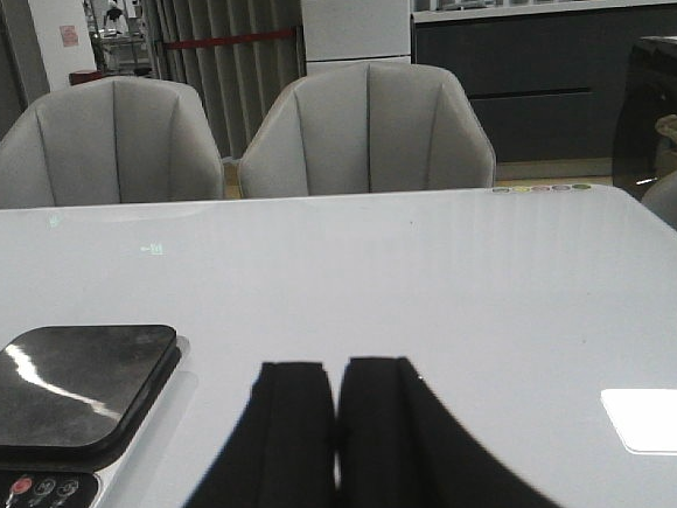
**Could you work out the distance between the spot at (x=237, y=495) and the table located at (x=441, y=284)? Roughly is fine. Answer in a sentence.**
The real-world distance between the spot at (x=237, y=495) and the table located at (x=441, y=284) is approximately 530 mm.

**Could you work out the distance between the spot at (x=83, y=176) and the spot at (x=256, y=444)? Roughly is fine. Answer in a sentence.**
The real-world distance between the spot at (x=83, y=176) and the spot at (x=256, y=444) is approximately 1229 mm.

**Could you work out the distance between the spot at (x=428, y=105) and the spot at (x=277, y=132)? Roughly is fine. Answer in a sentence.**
The real-world distance between the spot at (x=428, y=105) and the spot at (x=277, y=132) is approximately 295 mm.

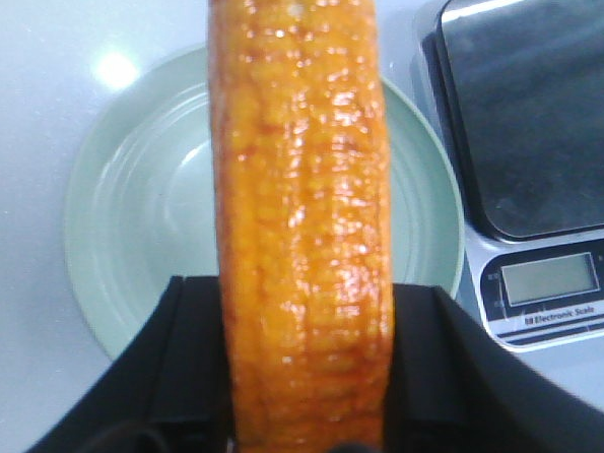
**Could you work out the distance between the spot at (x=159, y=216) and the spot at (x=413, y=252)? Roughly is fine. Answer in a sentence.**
The real-world distance between the spot at (x=159, y=216) and the spot at (x=413, y=252) is approximately 138 mm.

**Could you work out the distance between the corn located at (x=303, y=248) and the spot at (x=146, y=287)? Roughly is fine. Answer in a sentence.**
The real-world distance between the corn located at (x=303, y=248) and the spot at (x=146, y=287) is approximately 187 mm.

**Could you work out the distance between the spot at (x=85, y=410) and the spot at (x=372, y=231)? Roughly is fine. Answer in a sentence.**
The real-world distance between the spot at (x=85, y=410) and the spot at (x=372, y=231) is approximately 54 mm.

